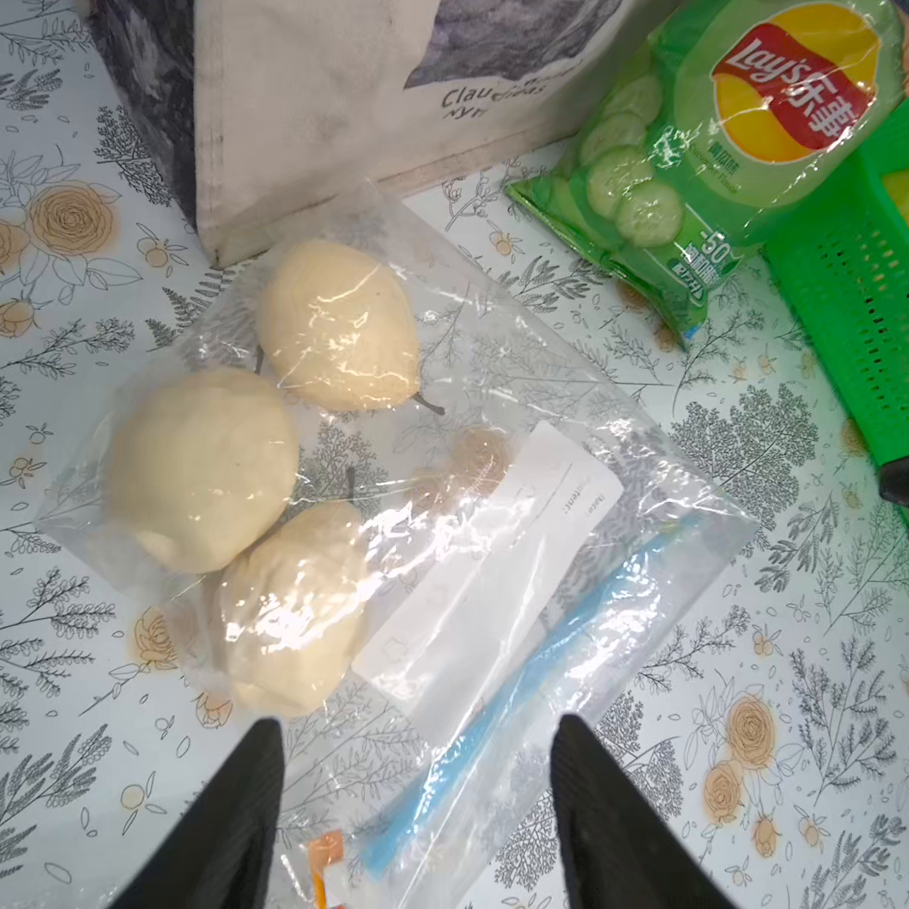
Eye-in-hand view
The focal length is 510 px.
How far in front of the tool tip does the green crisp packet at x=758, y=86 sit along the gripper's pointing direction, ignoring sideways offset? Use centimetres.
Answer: Approx. 27.0 centimetres.
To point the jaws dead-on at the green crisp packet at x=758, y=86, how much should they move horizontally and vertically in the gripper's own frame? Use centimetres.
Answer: Move 19.0 centimetres to the right and 12.9 centimetres up.
